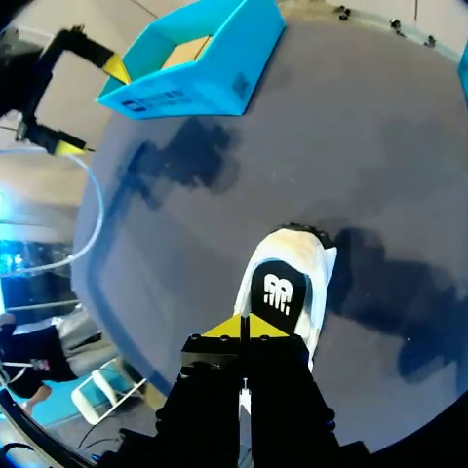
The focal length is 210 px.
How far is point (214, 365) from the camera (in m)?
0.07
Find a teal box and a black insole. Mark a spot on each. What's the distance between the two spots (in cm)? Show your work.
Teal box: pixel (214, 85), depth ≈ 22.5 cm
Black insole: pixel (278, 287), depth ≈ 20.2 cm
Difference in the image plane ≈ 27.5 cm
Depth difference = 22.5 - 20.2 = 2.3 cm
Total distance = √(difference in the image plane² + depth difference²) = √(27.5² + 2.3²) = 27.6 cm
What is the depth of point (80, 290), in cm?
56.3
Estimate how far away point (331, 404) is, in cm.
23.3
